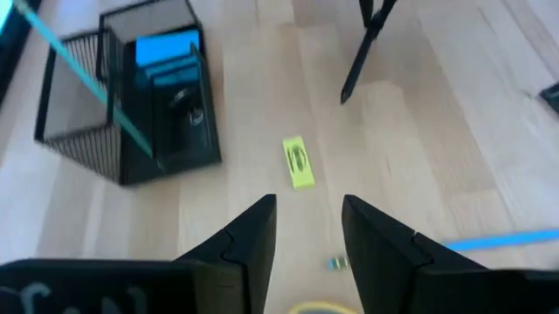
> For this image, determine the depth of point <320, 51>. Reply in plain English.
Its depth is about 33.1 centimetres.
> For this image, determine the depth of point <195, 92>. Reply in plain English.
Its depth is about 31.0 centimetres.
> For this image, determine the depth of point <337, 228>. Reply in plain English.
Its depth is about 24.1 centimetres.
